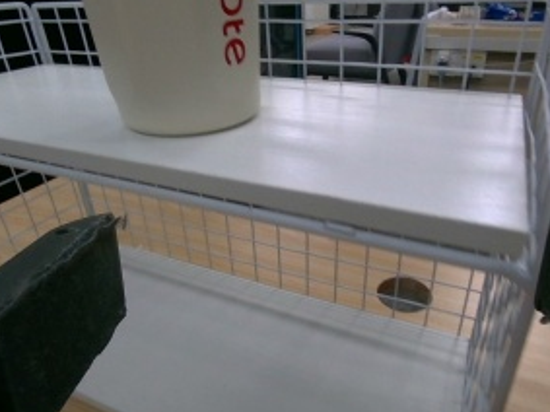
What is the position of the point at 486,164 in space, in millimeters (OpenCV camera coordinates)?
(79, -15, 153)

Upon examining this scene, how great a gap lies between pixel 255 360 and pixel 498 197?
0.759 ft

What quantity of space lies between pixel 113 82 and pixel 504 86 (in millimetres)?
1455

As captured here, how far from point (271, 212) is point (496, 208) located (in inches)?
2.83

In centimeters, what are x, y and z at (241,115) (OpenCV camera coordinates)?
(-1.5, -4.3, 19.9)

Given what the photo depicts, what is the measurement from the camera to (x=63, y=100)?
26.6 cm

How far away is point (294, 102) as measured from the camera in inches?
9.37

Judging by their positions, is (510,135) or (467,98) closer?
(510,135)

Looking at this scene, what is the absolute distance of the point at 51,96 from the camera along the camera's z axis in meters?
0.279

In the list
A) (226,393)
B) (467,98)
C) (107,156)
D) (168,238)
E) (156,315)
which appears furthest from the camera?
(168,238)

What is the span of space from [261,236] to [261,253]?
3.7cm

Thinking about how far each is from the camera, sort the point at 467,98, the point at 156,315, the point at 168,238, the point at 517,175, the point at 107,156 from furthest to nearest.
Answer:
1. the point at 168,238
2. the point at 156,315
3. the point at 467,98
4. the point at 107,156
5. the point at 517,175

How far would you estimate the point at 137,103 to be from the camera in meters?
0.185

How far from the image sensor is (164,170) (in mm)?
164

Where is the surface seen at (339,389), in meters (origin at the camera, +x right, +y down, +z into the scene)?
(0.044, 0.124, 0.284)

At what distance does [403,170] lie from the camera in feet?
0.498

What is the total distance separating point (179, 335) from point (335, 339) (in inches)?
4.84

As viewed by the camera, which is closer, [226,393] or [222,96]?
[222,96]

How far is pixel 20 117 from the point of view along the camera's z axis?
0.235m

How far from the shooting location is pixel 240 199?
15.2cm

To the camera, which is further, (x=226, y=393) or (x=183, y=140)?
(x=226, y=393)

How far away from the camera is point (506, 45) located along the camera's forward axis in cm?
126.9

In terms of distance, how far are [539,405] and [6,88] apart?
1.419ft
